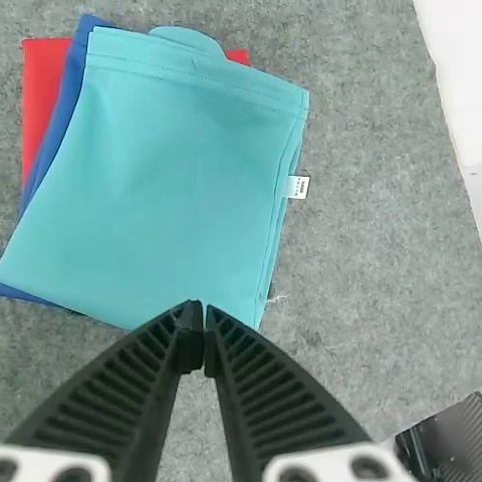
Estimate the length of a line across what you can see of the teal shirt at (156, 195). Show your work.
Actual size ≈ 17.1 cm
Opposite edges: (119, 327), (202, 33)
Size in the image = √((202 - 119)² + (327 - 33)²) = 305 px
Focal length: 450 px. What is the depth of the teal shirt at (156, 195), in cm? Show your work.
Distance from the camera = focal length · actual size / size in the image = 450 · 17.1 / 305 = 25.2 cm
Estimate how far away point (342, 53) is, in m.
0.390
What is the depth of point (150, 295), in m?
0.241
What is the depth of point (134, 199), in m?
0.252
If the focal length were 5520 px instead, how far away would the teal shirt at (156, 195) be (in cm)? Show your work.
Distance from the camera = focal length · actual size / size in the image = 5520 · 17.1 / 305 = 309.5 cm
